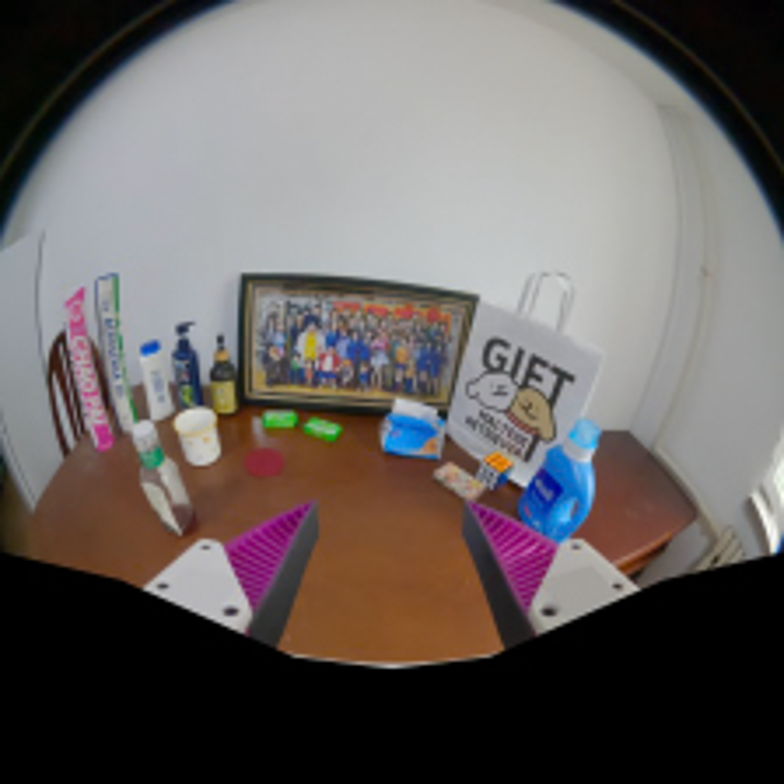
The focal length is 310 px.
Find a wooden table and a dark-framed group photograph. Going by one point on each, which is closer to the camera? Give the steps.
Wooden table: at (369, 526), depth ≈ 48.7 cm
Dark-framed group photograph: at (351, 344), depth ≈ 74.9 cm
Depths: 48.7 < 74.9
Closer to the camera: wooden table
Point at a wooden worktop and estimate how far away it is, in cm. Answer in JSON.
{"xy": [369, 579], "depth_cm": 39.3}
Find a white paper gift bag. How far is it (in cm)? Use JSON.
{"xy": [526, 393], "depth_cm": 58.0}
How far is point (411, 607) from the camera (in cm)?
35.6
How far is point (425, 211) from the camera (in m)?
0.681
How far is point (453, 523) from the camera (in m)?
0.516
